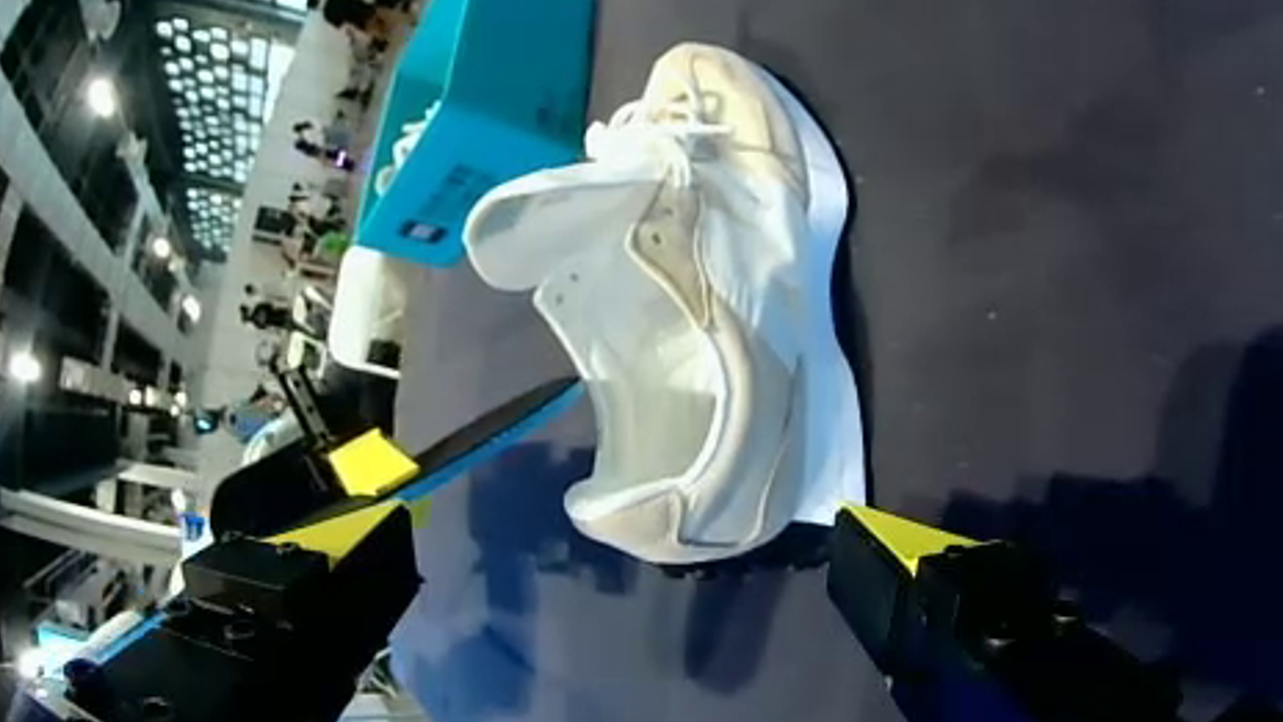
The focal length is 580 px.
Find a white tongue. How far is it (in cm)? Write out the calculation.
Position in the image: (546, 217)
Edge pixels: (472, 257), (657, 176)
Size in pixels = √((657 − 472)² + (257 − 176)²) = 202 px
Real size ≈ 8.2 cm
Distance = focal length × real size / size in pixels = 580 × 8.2 / 202 = 23.5 cm
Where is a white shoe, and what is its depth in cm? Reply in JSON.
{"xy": [676, 255], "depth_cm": 21.7}
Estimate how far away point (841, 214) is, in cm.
26.6
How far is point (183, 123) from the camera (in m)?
6.116
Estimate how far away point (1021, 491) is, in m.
0.175
